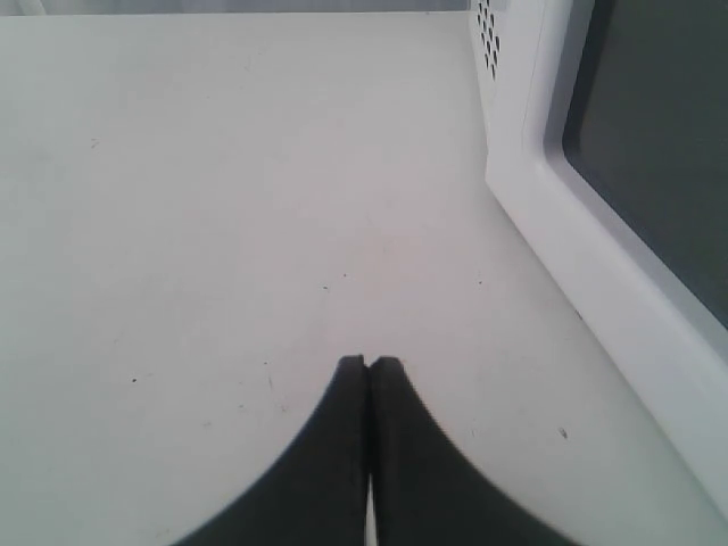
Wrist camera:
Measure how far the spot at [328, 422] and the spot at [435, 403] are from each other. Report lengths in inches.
~7.1 inches

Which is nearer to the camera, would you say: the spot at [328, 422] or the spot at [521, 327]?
the spot at [328, 422]

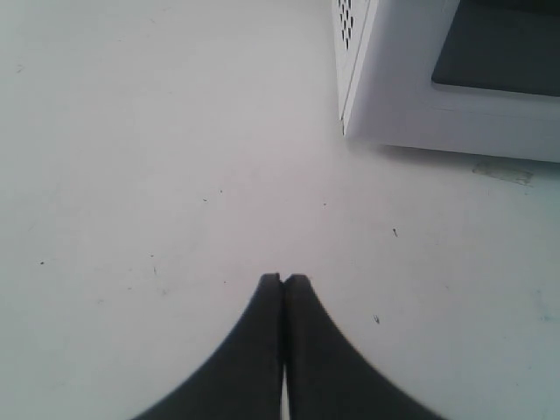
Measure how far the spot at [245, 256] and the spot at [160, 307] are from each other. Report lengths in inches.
~2.4 inches

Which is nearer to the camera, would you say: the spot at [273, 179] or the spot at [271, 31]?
the spot at [273, 179]

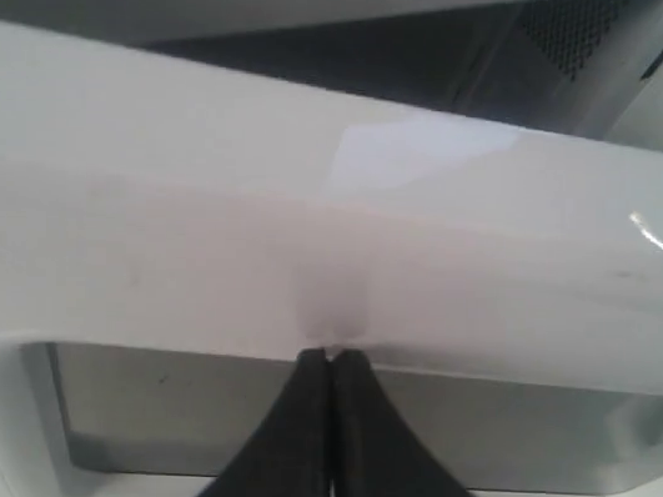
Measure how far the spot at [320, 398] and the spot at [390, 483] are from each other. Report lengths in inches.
~0.9 inches

